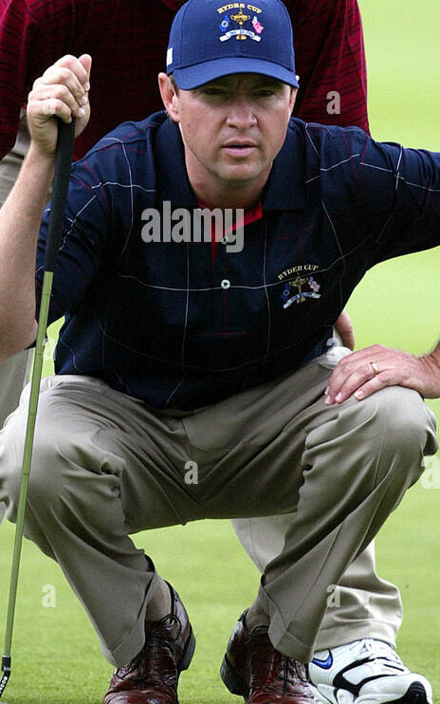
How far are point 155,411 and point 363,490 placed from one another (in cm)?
50

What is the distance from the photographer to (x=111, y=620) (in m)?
6.12

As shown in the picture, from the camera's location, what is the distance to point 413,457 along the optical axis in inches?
238

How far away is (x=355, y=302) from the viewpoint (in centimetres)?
1911

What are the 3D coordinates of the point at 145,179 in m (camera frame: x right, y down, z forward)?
(-0.12, -0.28, 5.96)

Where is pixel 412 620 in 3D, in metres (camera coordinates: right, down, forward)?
(0.44, 0.61, 8.42)

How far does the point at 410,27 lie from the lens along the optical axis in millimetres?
29665

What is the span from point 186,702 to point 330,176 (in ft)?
3.62

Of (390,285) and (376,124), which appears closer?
(390,285)

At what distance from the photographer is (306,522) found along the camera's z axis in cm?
619

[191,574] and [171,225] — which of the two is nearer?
[171,225]

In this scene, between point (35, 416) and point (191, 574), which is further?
point (191, 574)

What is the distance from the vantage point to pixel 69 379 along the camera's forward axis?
254 inches

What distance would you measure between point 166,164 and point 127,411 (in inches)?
20.4

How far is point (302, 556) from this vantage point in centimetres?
623

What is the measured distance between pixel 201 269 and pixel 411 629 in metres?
2.38

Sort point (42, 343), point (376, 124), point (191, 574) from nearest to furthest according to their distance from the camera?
point (42, 343)
point (191, 574)
point (376, 124)

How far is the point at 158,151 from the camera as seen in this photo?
609 cm

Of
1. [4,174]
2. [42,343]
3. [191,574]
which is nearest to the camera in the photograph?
[42,343]

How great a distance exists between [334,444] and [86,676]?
1148 millimetres

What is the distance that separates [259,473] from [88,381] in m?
0.34

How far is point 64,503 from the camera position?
5.95 metres

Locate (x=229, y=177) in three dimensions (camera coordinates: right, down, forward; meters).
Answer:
(0.01, -0.28, 5.87)
